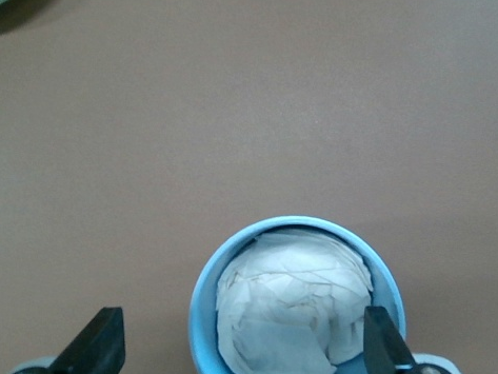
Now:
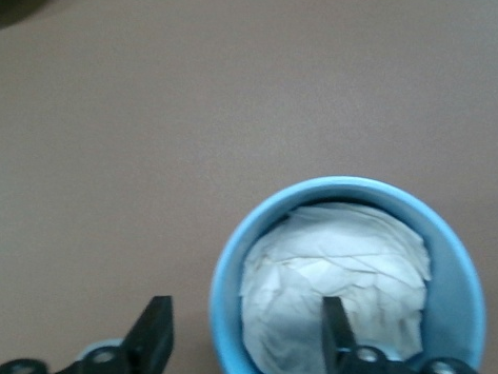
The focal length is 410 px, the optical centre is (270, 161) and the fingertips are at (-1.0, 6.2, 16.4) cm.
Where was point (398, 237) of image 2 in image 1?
[346, 256]
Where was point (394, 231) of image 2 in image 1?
[342, 251]
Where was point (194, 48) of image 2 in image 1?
[171, 62]
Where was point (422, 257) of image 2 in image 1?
[365, 272]
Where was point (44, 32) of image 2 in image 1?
[35, 41]
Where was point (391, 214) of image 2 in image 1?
[338, 238]
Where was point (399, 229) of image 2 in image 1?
[345, 250]
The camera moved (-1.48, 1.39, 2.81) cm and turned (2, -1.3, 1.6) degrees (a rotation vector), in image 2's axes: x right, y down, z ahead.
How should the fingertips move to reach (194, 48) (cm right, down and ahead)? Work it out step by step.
In image 1: (171, 62)
Lens distortion: small
Corrected for the turn = (171, 62) rotated by (-2, 1.3, -1.6) degrees = (179, 80)
Disparity in y = 80 − 48 = 32 px
Pixels from centre = 80 − 161 = -81 px
Depth = (focal length × move down − pixels from centre × move ahead) ÷ disparity = (410 × 1.39 − (-81) × 2.81) ÷ 32 = (569.9 − (-227.61)) ÷ 32 = 797.51 ÷ 32 = 24.9 cm
Right of the camera = (x − centre x) × depth ÷ focal length = (194 − 270) × 24.9 ÷ 410 = -4.6 cm
Down from the camera = (y − centre y) × depth ÷ focal length = (48 − 161) × 24.9 ÷ 410 = -6.9 cm
From the fingertips = (right, down, depth) − fingertips = (-4.6, -6.9, 24.9) − (-1.0, 6.2, 16.4) = (-3.6, -13.1, 8.5) cm
Between the fingers? no
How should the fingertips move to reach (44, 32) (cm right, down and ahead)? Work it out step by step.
In image 1: (35, 41)
Lens distortion: small
Corrected for the turn = (35, 41) rotated by (-2, 1.3, -1.6) degrees = (46, 64)
Disparity in y = 64 − 32 = 32 px
Pixels from centre = 64 − 161 = -97 px
Depth = (focal length × move down − pixels from centre × move ahead) ÷ disparity = (410 × 1.39 − (-97) × 2.81) ÷ 32 = (569.9 − (-272.57)) ÷ 32 = 842.47 ÷ 32 = 26.3 cm
Right of the camera ≈ -14.7 cm
Down from the camera ≈ -8.4 cm
From the fingertips = (right, down, depth) − fingertips = (-14.7, -8.4, 26.3) − (-1.0, 6.2, 16.4) = (-13.7, -14.6, 9.9) cm
Between the fingers? no
